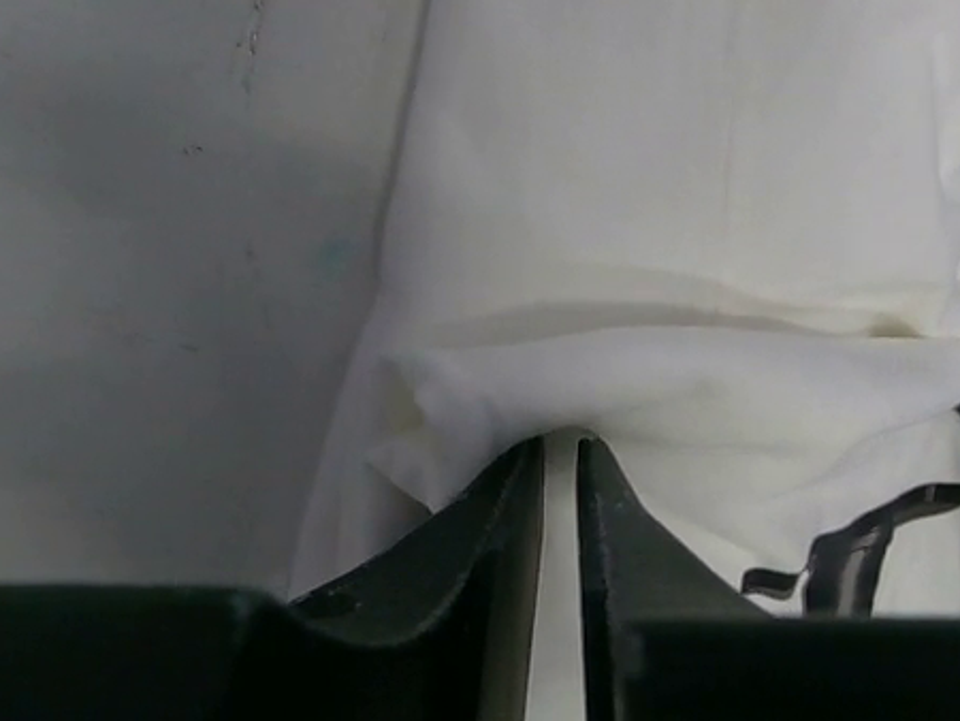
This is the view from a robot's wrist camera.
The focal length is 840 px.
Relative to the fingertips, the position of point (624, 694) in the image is lower.
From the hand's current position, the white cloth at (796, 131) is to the right.
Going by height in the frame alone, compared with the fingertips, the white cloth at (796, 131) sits higher.
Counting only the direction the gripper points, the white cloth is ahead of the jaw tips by 55 millimeters.
